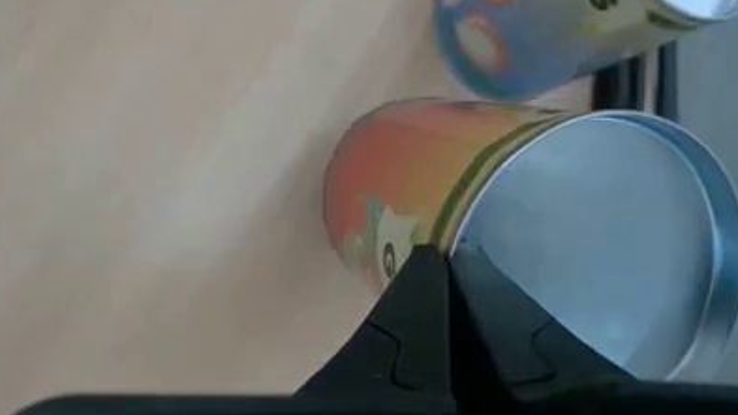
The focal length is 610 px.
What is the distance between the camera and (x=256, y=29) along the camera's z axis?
0.709 feet

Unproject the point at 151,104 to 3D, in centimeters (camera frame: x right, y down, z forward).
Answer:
(-7.3, -3.5, 20.1)

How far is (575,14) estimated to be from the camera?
0.18m

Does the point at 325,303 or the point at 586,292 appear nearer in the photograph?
the point at 586,292

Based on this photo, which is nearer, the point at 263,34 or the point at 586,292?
the point at 586,292

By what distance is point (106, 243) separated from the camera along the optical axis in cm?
19.3

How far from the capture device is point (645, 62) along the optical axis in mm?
318

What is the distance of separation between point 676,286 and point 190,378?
5.81 inches

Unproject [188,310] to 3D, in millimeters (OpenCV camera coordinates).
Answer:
(-59, 34, 202)

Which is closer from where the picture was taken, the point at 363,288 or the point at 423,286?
the point at 423,286

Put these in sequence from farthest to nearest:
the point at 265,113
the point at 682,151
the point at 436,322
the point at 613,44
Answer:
the point at 265,113 > the point at 613,44 > the point at 682,151 > the point at 436,322

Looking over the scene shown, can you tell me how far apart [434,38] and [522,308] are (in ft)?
0.60

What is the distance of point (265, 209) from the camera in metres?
0.21

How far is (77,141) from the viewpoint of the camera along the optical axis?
19.2 centimetres

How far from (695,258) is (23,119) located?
19.2 cm

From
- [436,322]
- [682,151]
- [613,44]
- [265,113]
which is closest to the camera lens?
[436,322]

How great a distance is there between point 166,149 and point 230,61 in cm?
3.9

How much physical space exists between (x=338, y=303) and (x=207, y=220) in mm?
55

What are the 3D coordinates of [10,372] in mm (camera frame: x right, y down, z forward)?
(-106, 49, 182)

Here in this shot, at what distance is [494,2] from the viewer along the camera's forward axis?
20.3 centimetres

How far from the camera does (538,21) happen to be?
0.19 m

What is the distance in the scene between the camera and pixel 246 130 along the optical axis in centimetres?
21.3
